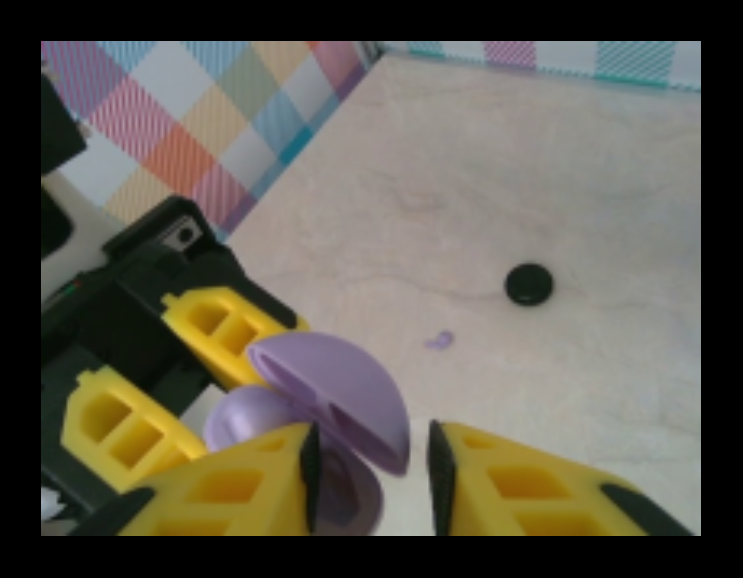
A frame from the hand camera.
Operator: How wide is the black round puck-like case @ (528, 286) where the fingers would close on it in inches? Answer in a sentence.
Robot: I'd say 1.9 inches.
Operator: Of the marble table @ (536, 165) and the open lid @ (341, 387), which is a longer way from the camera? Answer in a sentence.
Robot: The marble table is deeper.
